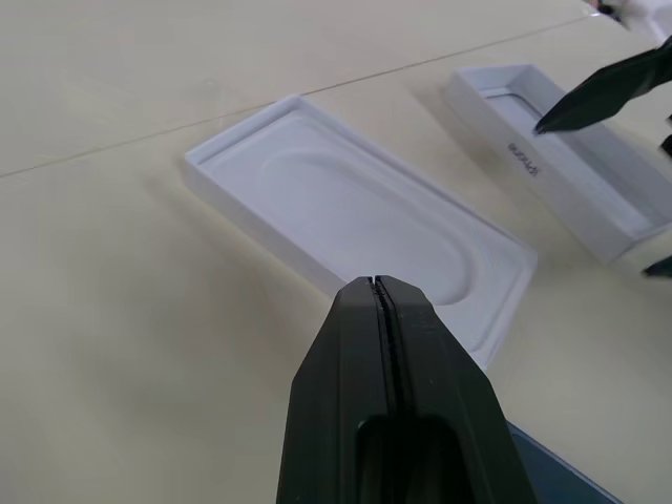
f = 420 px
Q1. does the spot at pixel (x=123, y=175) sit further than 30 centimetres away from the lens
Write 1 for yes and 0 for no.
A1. 0

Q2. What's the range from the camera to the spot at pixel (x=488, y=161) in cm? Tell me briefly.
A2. Depth: 29.6 centimetres.

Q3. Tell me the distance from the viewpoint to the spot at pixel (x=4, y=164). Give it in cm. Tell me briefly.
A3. 19.4 centimetres.

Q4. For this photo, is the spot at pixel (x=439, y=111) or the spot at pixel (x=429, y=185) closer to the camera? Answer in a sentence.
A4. The nearer one is the spot at pixel (x=429, y=185).

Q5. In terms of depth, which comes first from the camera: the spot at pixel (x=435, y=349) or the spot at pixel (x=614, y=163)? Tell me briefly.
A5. The spot at pixel (x=435, y=349), by the look of it.

